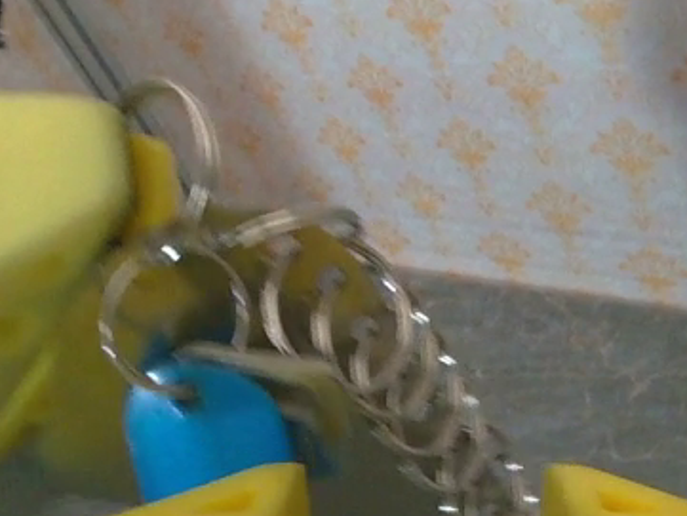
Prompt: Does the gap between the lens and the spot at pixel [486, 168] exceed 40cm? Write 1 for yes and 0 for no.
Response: 1

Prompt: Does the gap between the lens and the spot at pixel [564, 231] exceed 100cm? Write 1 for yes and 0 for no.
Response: 0

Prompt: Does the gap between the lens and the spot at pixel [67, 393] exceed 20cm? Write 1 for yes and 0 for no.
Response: 0

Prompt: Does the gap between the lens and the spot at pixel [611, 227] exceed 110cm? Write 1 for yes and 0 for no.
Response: 0

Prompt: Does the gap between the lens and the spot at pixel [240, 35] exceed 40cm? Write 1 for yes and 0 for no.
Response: 1

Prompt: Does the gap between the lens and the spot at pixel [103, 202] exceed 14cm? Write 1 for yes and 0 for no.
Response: 0

